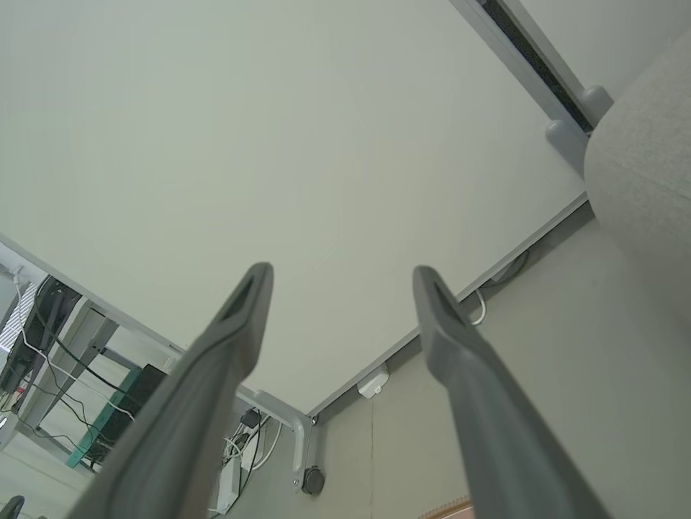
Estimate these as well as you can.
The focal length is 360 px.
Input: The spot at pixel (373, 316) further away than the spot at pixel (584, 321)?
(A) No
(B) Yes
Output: (B) Yes
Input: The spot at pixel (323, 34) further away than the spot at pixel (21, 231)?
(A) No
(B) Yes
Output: (A) No
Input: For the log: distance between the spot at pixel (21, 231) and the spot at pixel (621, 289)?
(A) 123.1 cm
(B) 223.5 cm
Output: (A) 123.1 cm
